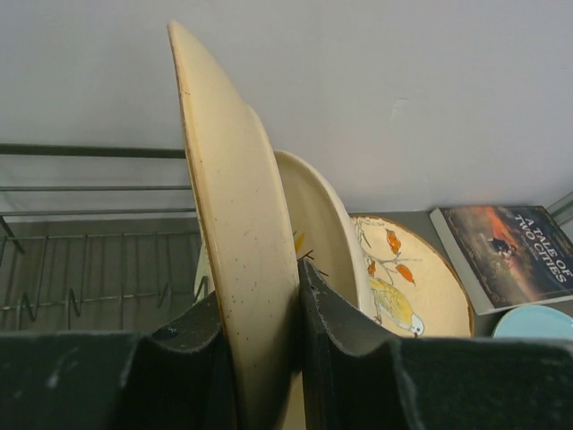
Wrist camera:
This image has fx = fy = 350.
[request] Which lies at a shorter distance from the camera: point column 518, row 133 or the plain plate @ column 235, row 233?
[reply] The plain plate @ column 235, row 233.
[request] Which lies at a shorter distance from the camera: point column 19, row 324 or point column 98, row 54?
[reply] Point column 98, row 54.
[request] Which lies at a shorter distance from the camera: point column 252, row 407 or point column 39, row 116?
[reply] Point column 252, row 407.
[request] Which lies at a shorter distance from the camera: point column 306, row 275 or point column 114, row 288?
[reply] Point column 306, row 275.
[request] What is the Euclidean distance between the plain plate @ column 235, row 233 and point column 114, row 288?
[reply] Approximately 28.2 centimetres.
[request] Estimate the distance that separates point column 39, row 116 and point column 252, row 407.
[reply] Approximately 26.4 centimetres.
